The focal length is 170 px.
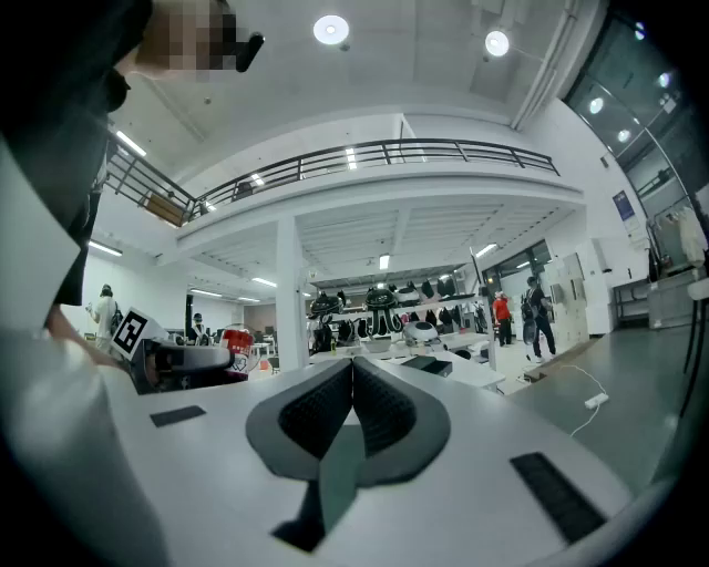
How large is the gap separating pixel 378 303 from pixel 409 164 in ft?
5.417

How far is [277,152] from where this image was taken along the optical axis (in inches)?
128.23

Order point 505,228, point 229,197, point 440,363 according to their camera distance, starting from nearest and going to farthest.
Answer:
point 440,363 < point 229,197 < point 505,228

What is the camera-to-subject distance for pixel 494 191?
1.626m

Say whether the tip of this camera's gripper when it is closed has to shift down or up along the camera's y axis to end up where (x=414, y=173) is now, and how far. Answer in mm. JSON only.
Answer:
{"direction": "up", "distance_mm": 1282}

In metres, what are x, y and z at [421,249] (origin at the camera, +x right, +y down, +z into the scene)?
(1.623, -0.721, 3.884)

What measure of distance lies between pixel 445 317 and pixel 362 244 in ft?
6.842

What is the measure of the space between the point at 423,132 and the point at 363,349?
12.445 feet

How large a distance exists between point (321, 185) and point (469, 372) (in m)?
2.161

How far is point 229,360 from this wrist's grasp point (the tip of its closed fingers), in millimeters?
161

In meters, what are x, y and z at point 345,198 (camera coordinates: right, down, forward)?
(-0.110, -0.927, 1.818)

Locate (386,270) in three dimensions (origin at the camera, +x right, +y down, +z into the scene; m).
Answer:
(0.323, -0.089, 1.703)

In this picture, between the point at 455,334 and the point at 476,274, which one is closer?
the point at 476,274

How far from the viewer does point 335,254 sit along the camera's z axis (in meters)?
3.736

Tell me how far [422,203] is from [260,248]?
2.924 metres

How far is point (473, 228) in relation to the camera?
301.2 cm

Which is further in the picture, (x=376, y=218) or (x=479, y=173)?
(x=376, y=218)

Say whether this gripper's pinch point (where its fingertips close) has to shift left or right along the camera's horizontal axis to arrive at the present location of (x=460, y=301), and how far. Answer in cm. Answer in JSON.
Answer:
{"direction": "right", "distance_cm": 107.1}

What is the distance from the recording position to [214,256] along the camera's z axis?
2954 mm

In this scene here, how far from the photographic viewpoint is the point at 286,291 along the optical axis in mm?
1642

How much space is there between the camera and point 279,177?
2.313 metres

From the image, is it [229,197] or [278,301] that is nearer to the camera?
[278,301]

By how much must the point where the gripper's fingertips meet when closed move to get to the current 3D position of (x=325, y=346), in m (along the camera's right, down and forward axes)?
(-0.355, 0.767, 1.855)

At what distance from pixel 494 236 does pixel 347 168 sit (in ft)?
12.368

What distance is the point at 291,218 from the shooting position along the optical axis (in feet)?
6.090

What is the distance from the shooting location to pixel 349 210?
75.97 inches

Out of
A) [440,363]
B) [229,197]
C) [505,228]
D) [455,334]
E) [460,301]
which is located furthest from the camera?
[505,228]
